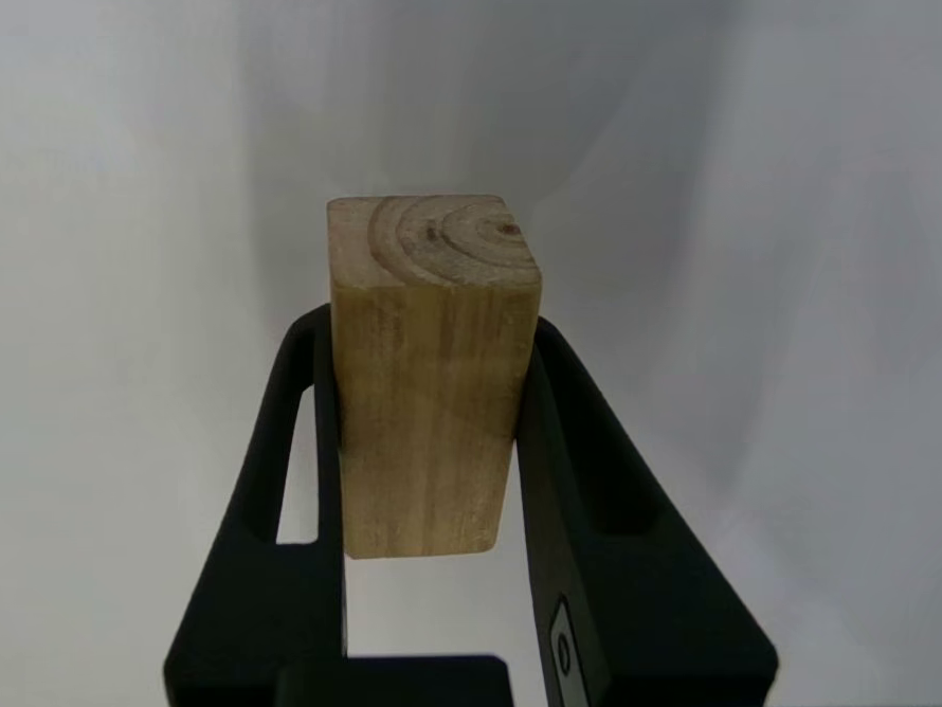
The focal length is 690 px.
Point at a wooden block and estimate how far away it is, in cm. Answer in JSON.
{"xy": [435, 276], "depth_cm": 9.5}
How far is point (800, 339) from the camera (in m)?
0.150
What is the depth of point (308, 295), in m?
0.148
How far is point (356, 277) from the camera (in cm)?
9.5
